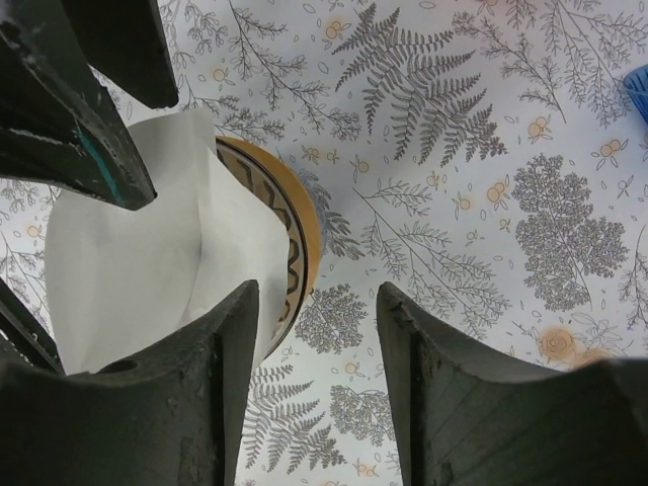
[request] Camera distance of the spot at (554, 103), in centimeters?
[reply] About 31.1 centimeters from the camera.
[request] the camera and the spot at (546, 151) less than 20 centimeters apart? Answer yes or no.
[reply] no
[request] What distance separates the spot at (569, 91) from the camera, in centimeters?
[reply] Somewhere near 31.0 centimeters.
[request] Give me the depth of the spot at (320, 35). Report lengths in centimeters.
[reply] Approximately 30.6 centimeters.
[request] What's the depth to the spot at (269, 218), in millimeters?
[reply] Its depth is about 149 millimeters.
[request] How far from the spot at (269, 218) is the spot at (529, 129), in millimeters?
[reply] Looks like 261 millimeters.
